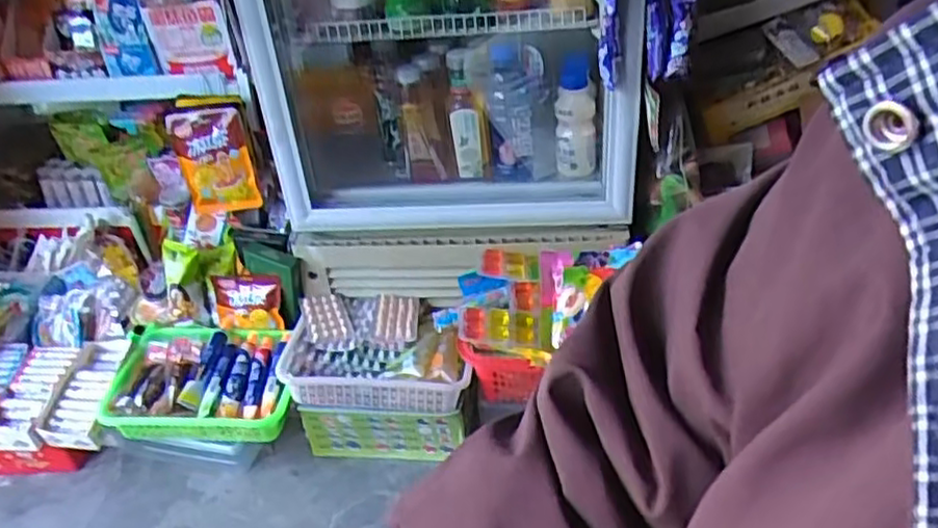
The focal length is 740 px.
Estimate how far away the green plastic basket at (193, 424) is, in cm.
113.3
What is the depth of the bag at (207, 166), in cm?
118.3
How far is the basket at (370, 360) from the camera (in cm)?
111.9
